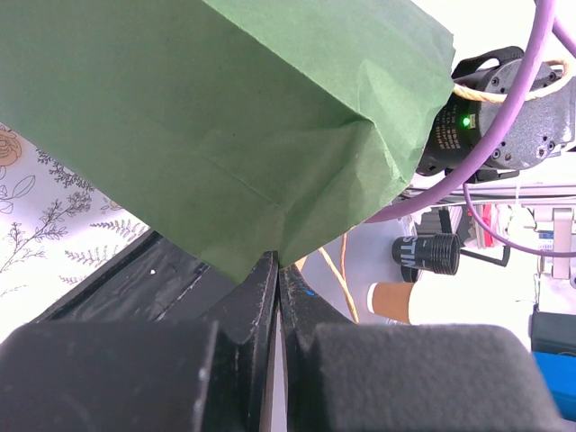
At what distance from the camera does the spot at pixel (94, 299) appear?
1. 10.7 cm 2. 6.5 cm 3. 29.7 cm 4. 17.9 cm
3. 29.7 cm
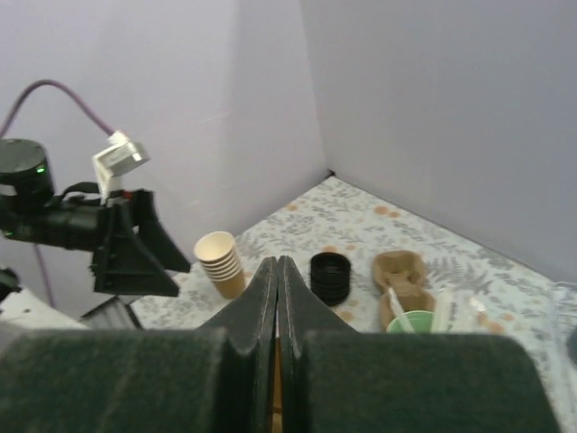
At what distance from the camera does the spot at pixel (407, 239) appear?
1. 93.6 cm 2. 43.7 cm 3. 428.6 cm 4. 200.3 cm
1. 93.6 cm
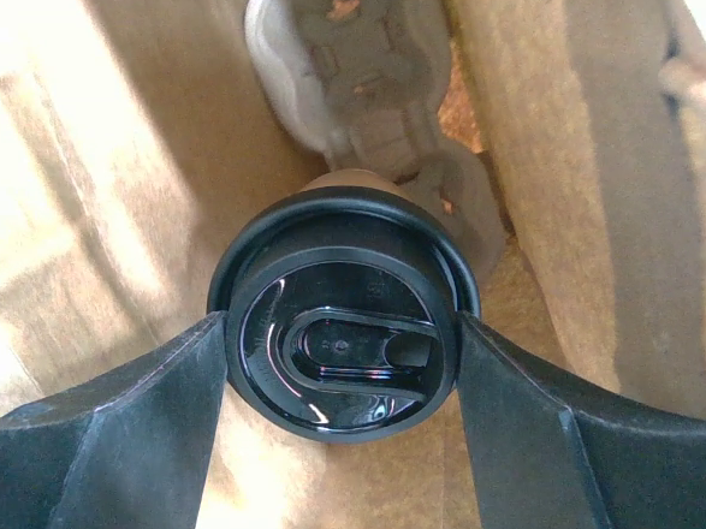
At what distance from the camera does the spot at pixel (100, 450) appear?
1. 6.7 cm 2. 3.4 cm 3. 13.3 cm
1. 6.7 cm
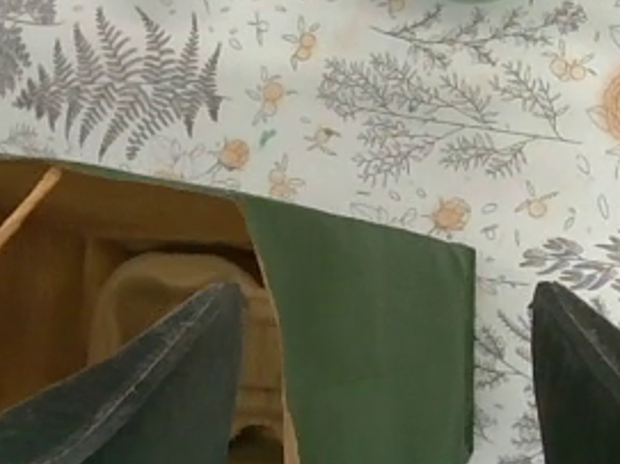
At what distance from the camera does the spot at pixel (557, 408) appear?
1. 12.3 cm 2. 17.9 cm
1. 12.3 cm
